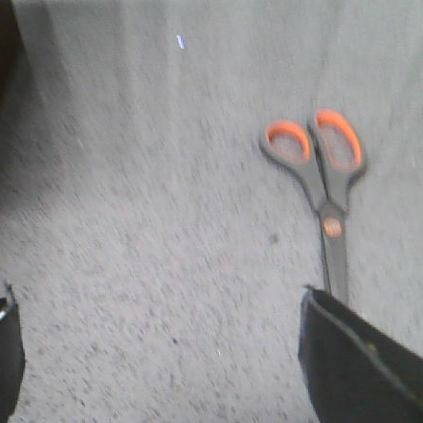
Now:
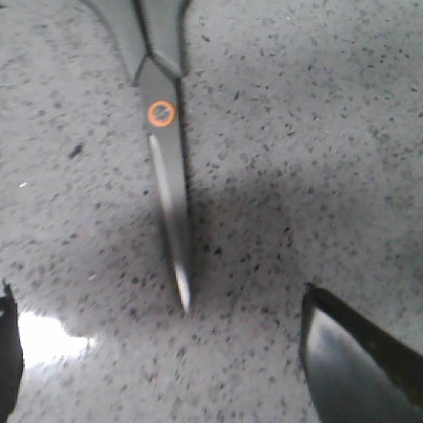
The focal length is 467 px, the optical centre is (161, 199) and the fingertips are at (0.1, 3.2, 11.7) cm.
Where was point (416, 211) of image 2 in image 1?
out of view
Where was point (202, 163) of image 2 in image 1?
[355, 261]
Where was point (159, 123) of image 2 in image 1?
[331, 233]
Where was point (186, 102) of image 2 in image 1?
[347, 229]
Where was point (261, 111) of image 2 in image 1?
[397, 243]
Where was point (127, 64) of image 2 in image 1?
[314, 200]
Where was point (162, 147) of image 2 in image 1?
[331, 246]
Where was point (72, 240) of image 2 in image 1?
[263, 284]
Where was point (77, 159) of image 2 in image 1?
[273, 242]
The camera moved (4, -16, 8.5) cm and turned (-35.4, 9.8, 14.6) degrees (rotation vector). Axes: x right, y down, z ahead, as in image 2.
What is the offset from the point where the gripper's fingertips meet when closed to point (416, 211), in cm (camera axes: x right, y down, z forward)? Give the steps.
In image 1: out of view, so can't triangulate
Depth by eye ≈ 20.3 cm
Right of the camera = (x - centre x) × depth / focal length = (416 - 161) × 20.3 / 467 = 11.1 cm
Down from the camera = (y - centre y) × depth / focal length = (211 - 199) × 20.3 / 467 = 0.5 cm
Offset = (right, down, depth) - fingertips = (11.1, 0.5, 20.3) - (0.1, 3.2, 11.7) = (11.0, -2.7, 8.6) cm
Between the fingers? no
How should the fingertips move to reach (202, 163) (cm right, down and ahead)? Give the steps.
In image 1: (355, 261)
Lens distortion: small
Corrected for the turn = (355, 261) rotated by (35.4, -9.8, -14.6) degrees = (257, -89)
Shift in y = -89 - 163 = -252 px
Pixels from centre = -89 - 199 = -288 px
Depth = (focal length × move down - pixels from centre × move ahead) / shift = (467 × (-16) - (-288) × 8.5) / (-252) = (-7472 - (-2448)) / (-252) = -5024 / (-252) = 19.9 cm
Right of the camera = (x - centre x) × depth / focal length = (202 - 161) × 19.9 / 467 = 1.7 cm
Down from the camera = (y - centre y) × depth / focal length = (163 - 199) × 19.9 / 467 = -1.5 cm
Offset = (right, down, depth) - fingertips = (1.7, -1.5, 19.9) - (0.1, 3.2, 11.7) = (1.6, -4.7, 8.2) cm
Between the fingers? no
